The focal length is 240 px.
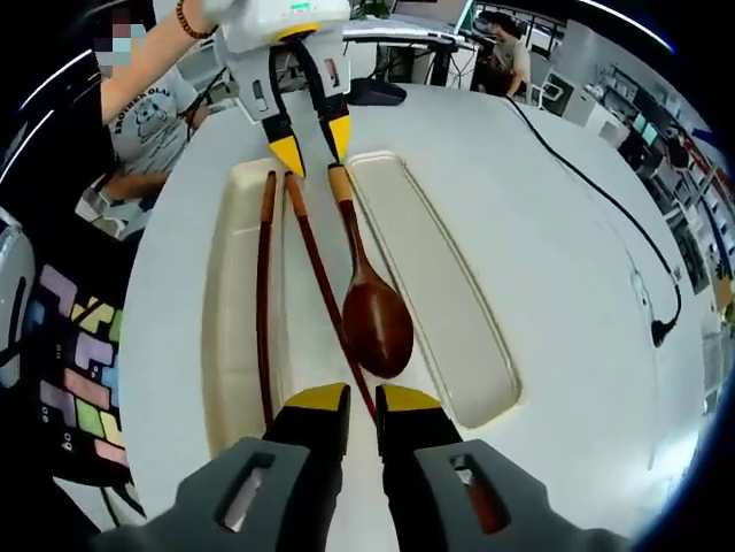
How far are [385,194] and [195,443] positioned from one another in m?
0.239

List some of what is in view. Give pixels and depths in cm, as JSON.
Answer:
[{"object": "spoon bowl", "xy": [377, 322], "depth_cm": 12.9}, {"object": "loose chopstick", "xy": [327, 293], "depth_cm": 15.4}, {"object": "tray", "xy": [230, 345], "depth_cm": 13.6}]

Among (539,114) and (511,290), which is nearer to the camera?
(511,290)

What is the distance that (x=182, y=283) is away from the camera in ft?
0.511

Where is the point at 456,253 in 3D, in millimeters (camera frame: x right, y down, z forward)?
(67, -16, 168)

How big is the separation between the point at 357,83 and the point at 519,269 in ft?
1.035

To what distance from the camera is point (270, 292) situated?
153mm

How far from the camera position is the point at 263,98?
5.17 inches

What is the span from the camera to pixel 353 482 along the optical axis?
100 mm

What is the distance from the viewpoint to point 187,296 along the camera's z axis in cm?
15.1

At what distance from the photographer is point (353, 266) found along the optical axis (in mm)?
161

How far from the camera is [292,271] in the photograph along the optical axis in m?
0.160

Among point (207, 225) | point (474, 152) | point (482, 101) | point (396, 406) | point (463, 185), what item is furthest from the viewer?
point (482, 101)

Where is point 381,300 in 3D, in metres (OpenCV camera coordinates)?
(0.010, 0.014, 0.135)

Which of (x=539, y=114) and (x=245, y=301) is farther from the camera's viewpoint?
(x=539, y=114)

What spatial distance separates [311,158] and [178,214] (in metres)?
0.152

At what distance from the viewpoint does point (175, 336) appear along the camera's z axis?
0.446ft

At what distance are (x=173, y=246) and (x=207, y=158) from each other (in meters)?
0.139
